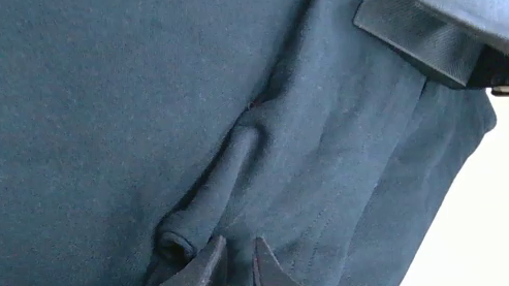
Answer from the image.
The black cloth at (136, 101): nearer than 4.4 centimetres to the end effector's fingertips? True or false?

false

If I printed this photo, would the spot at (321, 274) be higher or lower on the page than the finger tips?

lower

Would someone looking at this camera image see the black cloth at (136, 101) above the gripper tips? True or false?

true

